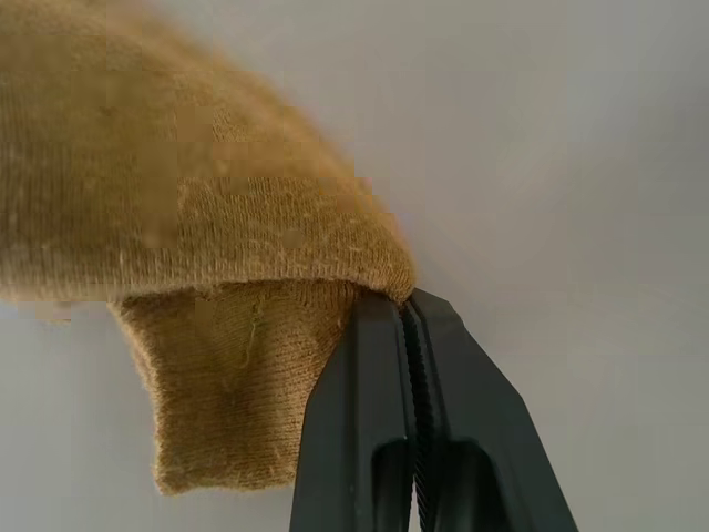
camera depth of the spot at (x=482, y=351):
72 mm
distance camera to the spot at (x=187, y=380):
92 mm
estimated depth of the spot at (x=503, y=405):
64 mm
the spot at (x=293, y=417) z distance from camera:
92 mm
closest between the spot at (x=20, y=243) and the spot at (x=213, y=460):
The spot at (x=20, y=243)
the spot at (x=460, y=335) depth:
74 mm
